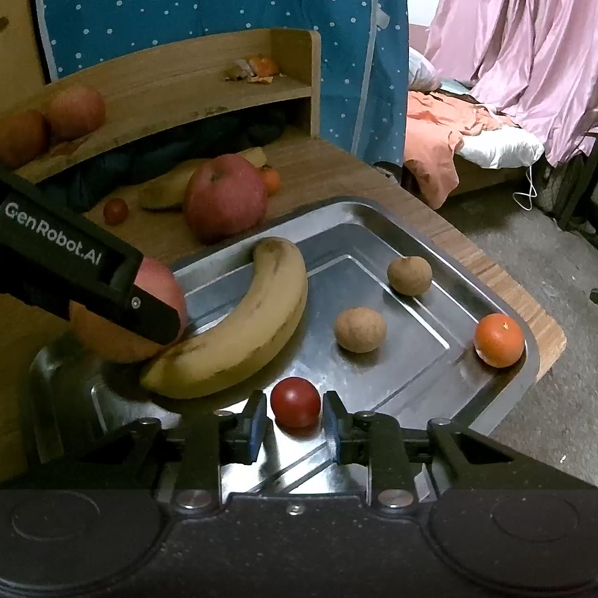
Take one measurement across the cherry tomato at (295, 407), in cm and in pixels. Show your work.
Actual span ≈ 2.4 cm
Opposite edges: (295, 376), (295, 428)
Apparent span = 428 - 376 = 52 px
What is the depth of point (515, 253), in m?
1.330
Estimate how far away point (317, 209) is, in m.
0.261
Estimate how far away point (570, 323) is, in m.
1.091
